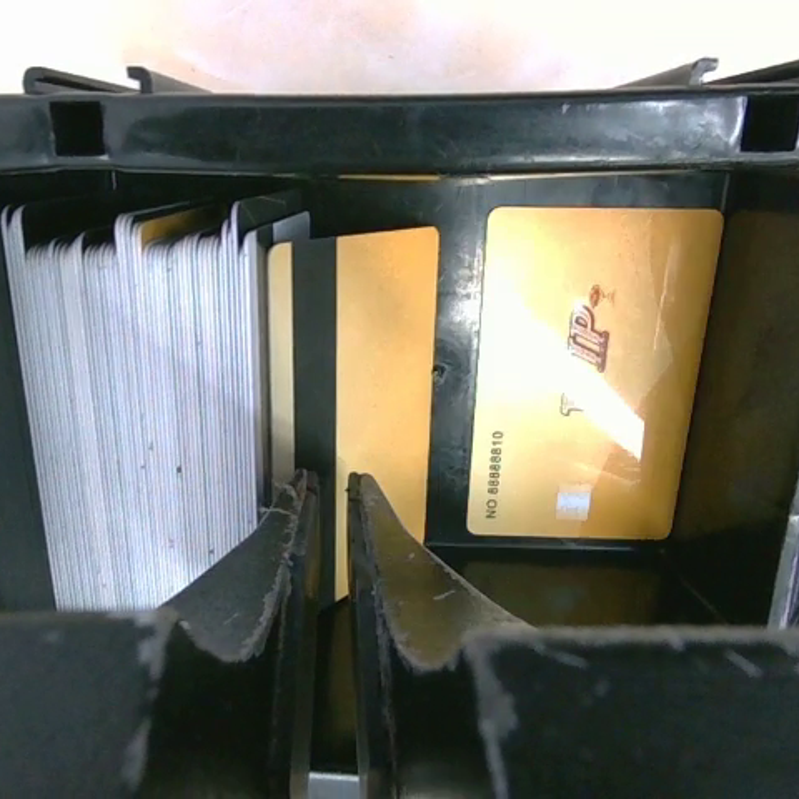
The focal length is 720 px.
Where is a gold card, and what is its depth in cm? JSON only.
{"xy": [598, 273], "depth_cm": 16.7}
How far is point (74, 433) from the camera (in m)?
0.135
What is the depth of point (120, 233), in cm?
12.2
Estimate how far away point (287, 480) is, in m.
0.144
